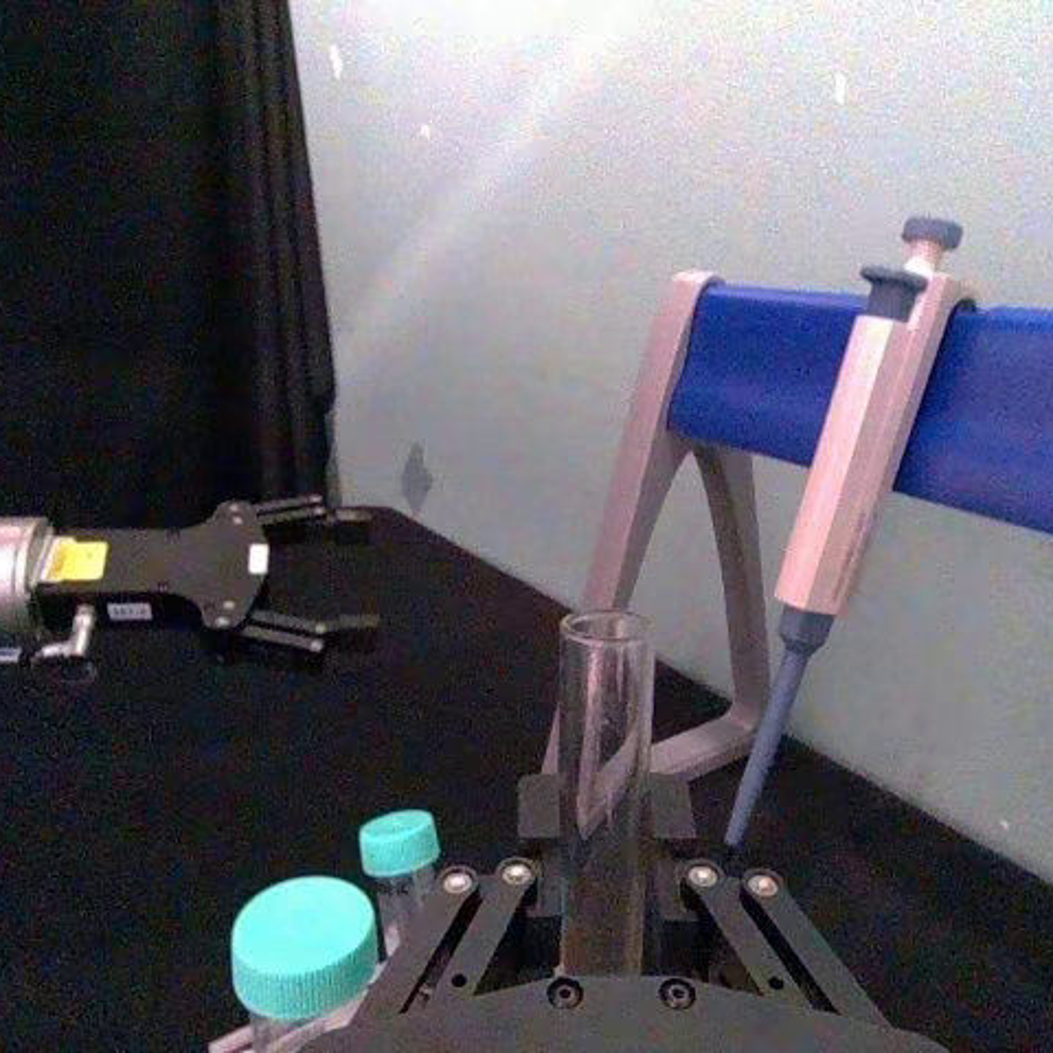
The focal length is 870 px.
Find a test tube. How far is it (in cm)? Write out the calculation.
Location: (604, 648)
Opposite edges: (560, 791), (643, 791)
Size in the image = 643 - 560 = 83 px
Physical size ≈ 1.4 cm
Depth = focal length · physical size / size in the image = 870 · 1.4 / 83 = 14.7 cm
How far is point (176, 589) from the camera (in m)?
0.39
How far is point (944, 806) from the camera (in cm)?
45.0
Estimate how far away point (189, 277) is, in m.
0.93
